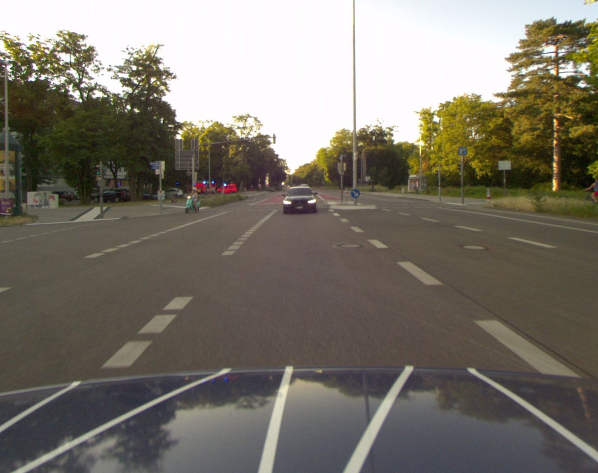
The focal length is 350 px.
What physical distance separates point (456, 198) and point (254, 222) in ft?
84.4

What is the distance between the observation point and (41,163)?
4454cm

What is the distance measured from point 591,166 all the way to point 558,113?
9.02 meters

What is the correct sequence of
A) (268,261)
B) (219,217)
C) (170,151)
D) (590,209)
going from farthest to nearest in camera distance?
(170,151) > (219,217) > (590,209) > (268,261)

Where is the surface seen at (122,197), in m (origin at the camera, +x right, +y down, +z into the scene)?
(-20.43, -4.61, 40.05)

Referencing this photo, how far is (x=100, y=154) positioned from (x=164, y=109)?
833 centimetres

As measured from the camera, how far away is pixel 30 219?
796 inches

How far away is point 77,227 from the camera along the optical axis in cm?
1696

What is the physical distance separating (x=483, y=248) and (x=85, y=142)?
116 ft

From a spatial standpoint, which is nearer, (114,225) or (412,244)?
(412,244)

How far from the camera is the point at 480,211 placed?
20.2 metres

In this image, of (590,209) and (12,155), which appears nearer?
(590,209)

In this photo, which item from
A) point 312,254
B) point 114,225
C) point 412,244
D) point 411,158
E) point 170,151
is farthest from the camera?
point 411,158

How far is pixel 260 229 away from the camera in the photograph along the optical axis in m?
13.5

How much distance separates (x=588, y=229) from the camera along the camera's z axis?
12955 mm

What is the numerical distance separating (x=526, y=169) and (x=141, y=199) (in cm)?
6222

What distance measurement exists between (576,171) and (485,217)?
2195 inches

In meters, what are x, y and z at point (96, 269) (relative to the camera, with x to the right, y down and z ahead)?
(-4.32, 0.67, 7.60)

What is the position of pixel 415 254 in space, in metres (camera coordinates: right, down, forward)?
(2.65, 0.36, 8.33)

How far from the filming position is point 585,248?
29.6 feet

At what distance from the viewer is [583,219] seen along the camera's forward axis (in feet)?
48.9

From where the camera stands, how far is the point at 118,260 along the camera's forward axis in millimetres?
8277

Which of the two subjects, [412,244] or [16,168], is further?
[16,168]
